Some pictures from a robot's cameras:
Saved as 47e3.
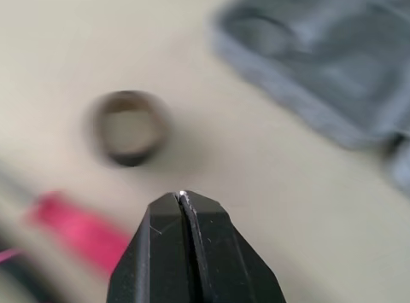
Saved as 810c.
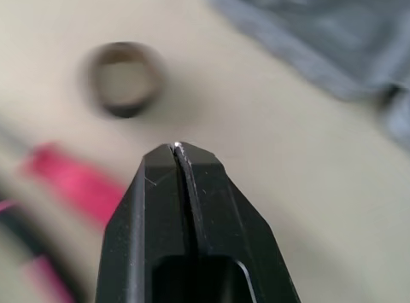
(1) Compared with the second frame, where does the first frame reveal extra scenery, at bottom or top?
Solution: top
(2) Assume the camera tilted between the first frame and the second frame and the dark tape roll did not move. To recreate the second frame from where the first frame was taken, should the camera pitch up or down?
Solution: down
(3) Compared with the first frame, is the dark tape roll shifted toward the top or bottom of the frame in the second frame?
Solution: top
